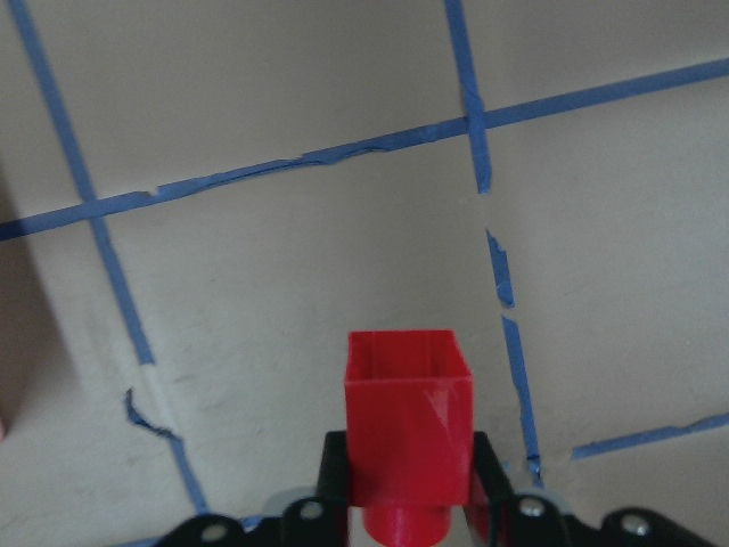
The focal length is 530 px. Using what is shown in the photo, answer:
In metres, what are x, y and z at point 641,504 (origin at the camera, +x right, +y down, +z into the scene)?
(0.201, 0.169, 0.386)

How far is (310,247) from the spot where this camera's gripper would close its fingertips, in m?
0.191

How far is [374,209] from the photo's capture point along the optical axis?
32.5 cm

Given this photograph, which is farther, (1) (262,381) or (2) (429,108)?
(1) (262,381)

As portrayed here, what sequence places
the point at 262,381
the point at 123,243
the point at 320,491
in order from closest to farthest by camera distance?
the point at 320,491 → the point at 123,243 → the point at 262,381

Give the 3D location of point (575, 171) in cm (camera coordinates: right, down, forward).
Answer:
(12.8, -6.3, 32.5)

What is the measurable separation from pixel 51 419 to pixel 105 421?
0.115 ft

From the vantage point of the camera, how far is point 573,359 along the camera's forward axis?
0.356 m

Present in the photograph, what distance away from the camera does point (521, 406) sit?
36.3cm

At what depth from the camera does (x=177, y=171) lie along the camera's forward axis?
315 millimetres

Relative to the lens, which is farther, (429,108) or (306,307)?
(306,307)

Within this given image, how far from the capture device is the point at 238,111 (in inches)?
12.12

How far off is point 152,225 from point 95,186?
3.9cm

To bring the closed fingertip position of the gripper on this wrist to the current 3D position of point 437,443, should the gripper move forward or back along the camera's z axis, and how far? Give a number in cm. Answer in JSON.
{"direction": "back", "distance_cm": 2.4}

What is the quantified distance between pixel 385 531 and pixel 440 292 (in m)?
0.209

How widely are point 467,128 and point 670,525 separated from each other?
252 mm

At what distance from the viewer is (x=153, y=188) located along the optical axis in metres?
0.317

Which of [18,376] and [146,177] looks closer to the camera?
[146,177]

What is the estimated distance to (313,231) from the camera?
32.7cm

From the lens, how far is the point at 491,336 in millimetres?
350

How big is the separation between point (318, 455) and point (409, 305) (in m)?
0.124

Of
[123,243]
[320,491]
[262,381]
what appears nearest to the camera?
[320,491]

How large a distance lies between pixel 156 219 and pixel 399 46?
6.94 inches

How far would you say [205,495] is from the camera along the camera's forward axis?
37.0cm

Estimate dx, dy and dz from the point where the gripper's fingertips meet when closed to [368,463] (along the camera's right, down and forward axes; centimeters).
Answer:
(-1.1, -0.8, -2.2)

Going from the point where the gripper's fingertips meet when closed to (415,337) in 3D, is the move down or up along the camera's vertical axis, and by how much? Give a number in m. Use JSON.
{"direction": "up", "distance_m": 0.038}

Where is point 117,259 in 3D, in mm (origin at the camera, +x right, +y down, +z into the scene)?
(-153, -9, 326)
